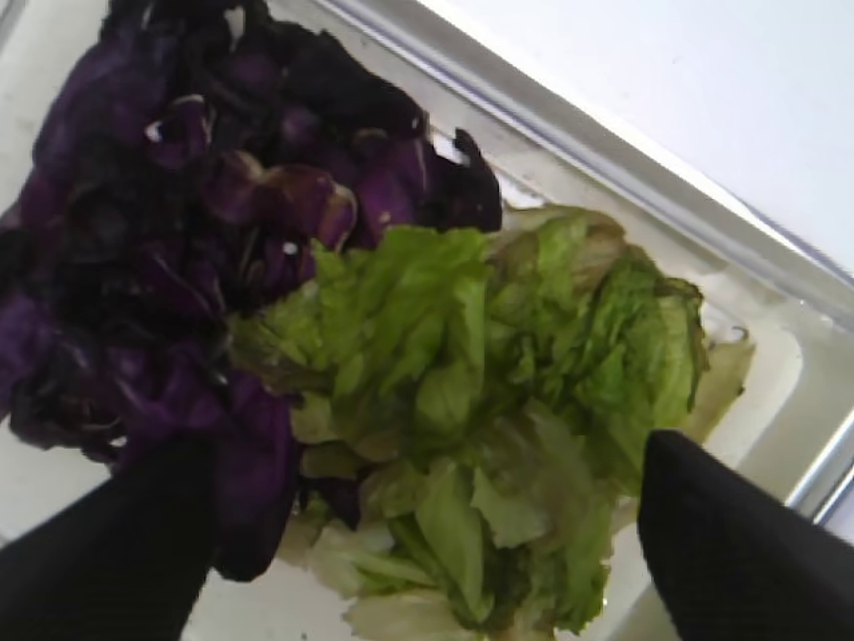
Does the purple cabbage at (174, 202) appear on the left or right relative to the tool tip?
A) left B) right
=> A)
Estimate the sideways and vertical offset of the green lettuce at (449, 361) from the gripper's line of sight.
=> right by 4 mm, then up by 10 mm
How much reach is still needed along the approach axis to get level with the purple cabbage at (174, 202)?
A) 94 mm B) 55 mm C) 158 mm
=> B)
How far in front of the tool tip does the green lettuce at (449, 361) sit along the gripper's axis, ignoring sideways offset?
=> 28 mm
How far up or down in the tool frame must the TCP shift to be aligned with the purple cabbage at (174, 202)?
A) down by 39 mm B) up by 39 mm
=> B)
